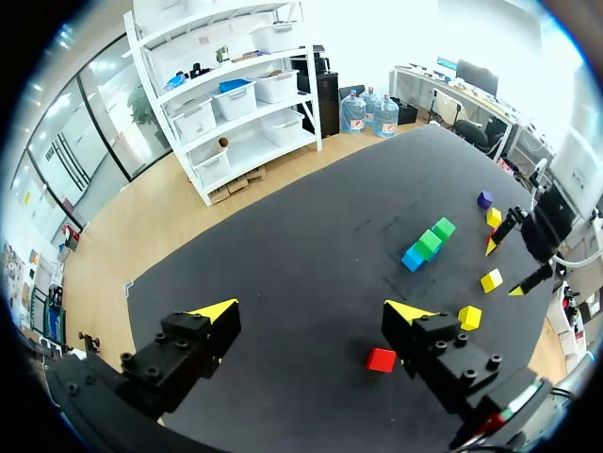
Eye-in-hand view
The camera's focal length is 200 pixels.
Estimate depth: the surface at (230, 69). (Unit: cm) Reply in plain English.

Estimated at 87.2cm.

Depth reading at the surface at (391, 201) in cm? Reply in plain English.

It's about 38.5cm away.

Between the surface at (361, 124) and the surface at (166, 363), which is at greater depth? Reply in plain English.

That's the surface at (361, 124).

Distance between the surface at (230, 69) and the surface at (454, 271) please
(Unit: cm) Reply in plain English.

It comes to 146.4cm.

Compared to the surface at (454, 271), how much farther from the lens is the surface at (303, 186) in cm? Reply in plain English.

About 14.7cm.

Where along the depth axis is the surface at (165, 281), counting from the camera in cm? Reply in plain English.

31.5cm or so.

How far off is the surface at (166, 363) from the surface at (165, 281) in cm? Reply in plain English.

My estimate is 37.2cm.

